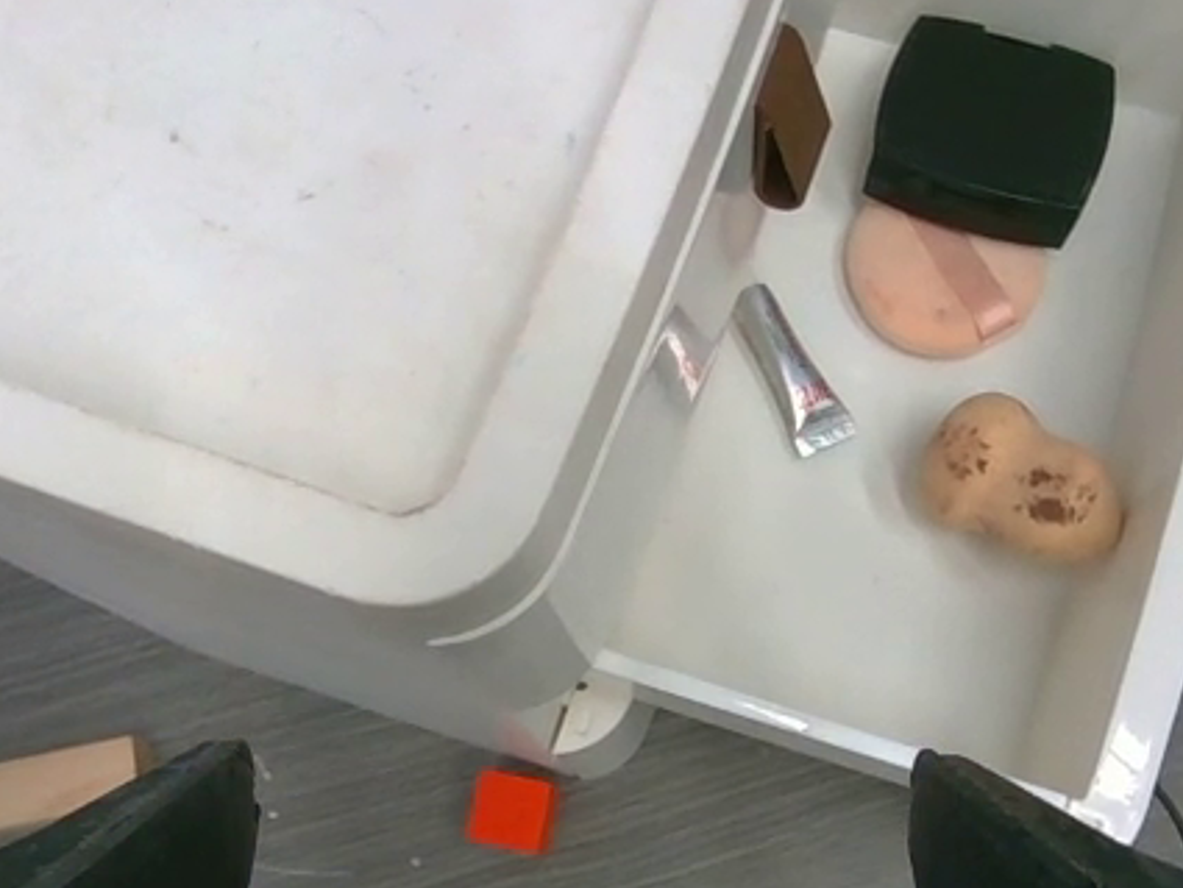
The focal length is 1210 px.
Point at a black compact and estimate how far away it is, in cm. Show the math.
Position in the image: (995, 107)
Edge pixels: (881, 104), (1099, 161)
Span in the image = √((1099 − 881)² + (161 − 104)²) = 225 px
True span ≈ 6.5 cm
Distance = focal length × true span ÷ span in the image = 1210 × 6.5 ÷ 225 = 35.0 cm
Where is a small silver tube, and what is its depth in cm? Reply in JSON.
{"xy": [808, 405], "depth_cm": 35.5}
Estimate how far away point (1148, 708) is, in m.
0.274
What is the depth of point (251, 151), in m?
0.220
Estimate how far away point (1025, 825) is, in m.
0.113
